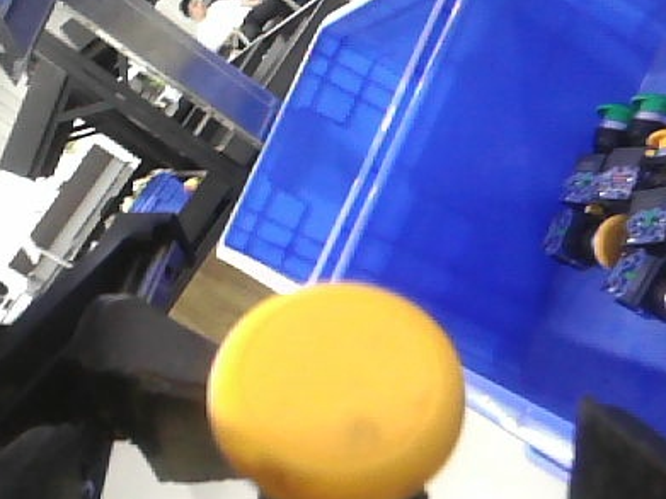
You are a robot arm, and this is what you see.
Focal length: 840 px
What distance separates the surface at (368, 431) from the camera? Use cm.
Looks like 11.8 cm.
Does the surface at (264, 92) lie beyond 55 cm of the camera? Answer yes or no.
yes
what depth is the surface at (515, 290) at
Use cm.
Roughly 62.7 cm from the viewpoint.
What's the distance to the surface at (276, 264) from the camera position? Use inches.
Around 40.5 in.
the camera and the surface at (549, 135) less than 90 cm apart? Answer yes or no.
yes
